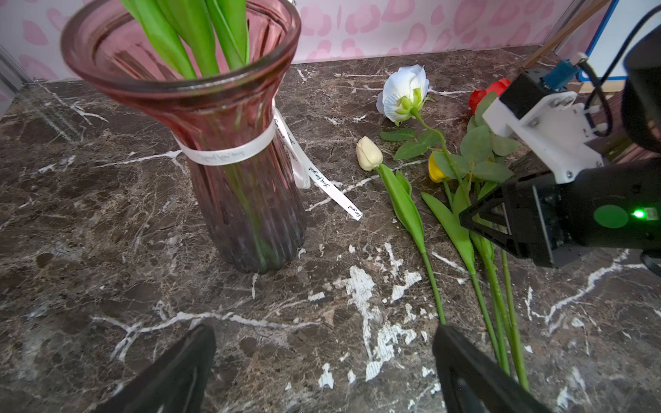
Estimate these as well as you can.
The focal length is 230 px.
Prompt: Say how much deeper pixel (291, 94) sits than pixel (495, 108). Give it in cm.
Response: By about 21.7 centimeters.

Prompt: Along the viewing direction, how far away is pixel (577, 193)? Give it in cm.
Response: Somewhere near 16.6 centimeters.

Prompt: Relative to the camera, is pixel (560, 247) nearer than pixel (302, 303)?
Response: yep

Prompt: Pixel (302, 303) from pixel (560, 247), distance? Give it in cm.
Response: roughly 22.4 centimeters

Prompt: Is pixel (460, 249) out past 40 centimeters from the camera?
Response: nope

